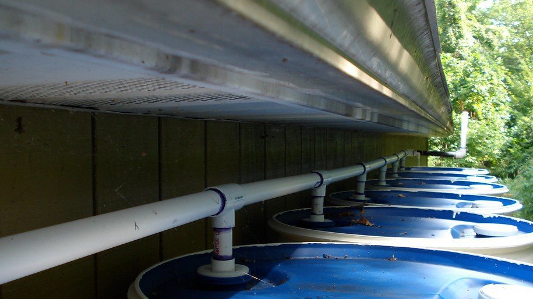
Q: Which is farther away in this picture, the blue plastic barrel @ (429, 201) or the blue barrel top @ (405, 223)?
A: The blue plastic barrel.
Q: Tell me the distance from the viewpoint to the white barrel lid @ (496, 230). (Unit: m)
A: 1.8 m.
